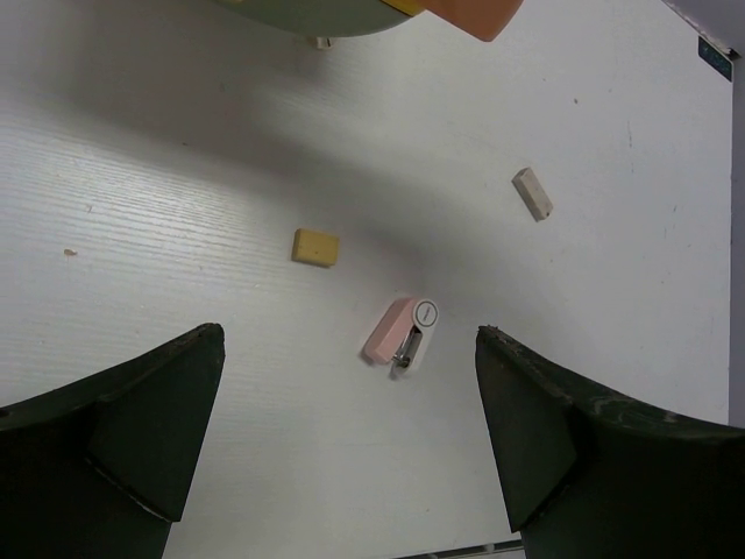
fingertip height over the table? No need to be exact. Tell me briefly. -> The fingertips are 0.19 meters off the table.
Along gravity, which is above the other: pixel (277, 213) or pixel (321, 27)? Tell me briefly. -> Of pixel (277, 213) and pixel (321, 27), pixel (321, 27) is higher.
